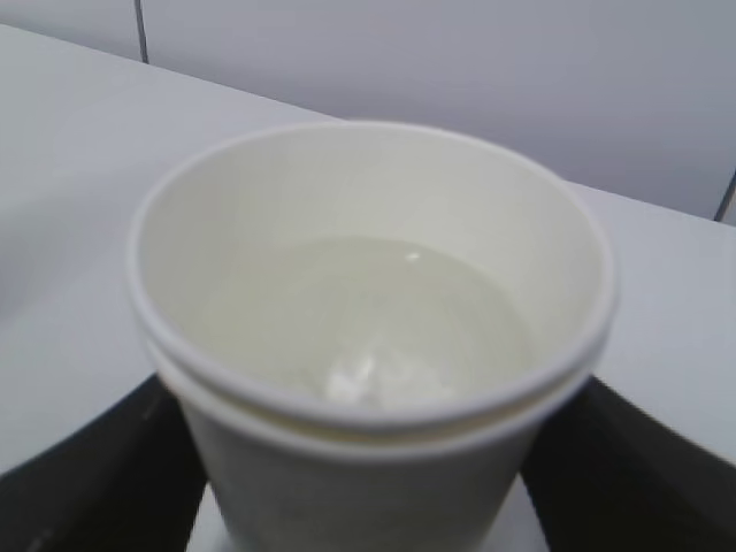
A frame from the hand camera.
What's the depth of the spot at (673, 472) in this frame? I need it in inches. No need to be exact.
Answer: 3 in
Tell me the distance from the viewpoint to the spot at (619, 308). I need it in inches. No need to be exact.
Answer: 8 in
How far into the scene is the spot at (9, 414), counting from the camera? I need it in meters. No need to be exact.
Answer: 0.17 m
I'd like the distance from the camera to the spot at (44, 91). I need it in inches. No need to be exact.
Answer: 15 in
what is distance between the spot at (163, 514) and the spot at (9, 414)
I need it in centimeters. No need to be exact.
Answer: 11 cm
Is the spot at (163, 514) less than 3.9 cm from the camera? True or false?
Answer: false
